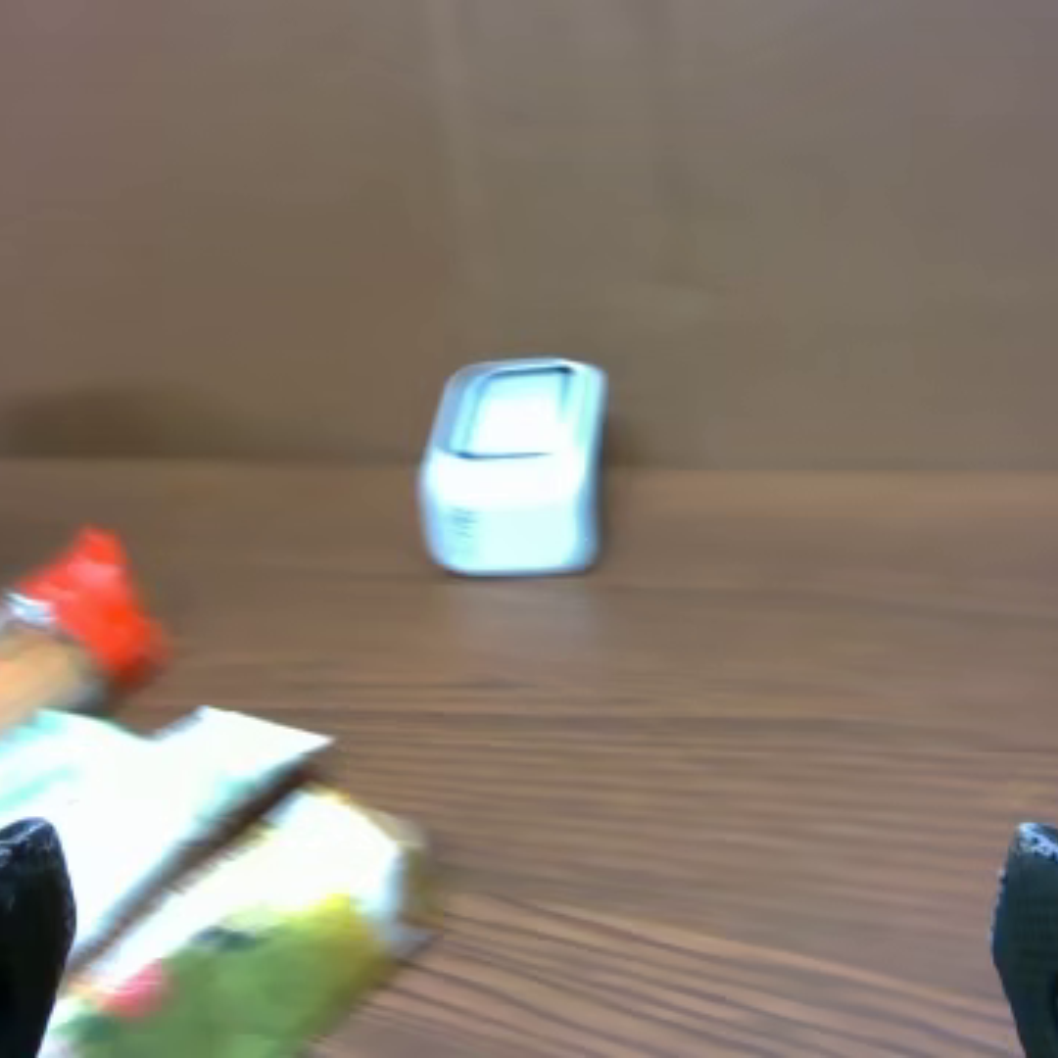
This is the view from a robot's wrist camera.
Could you tell me the width of the white barcode scanner? Tell me briefly.
=> The white barcode scanner is roughly 101 mm across.
Depth estimate for the green packet near (286, 927), please. Tell me briefly.
=> In camera coordinates, the green packet near (286, 927) has a depth of 292 mm.
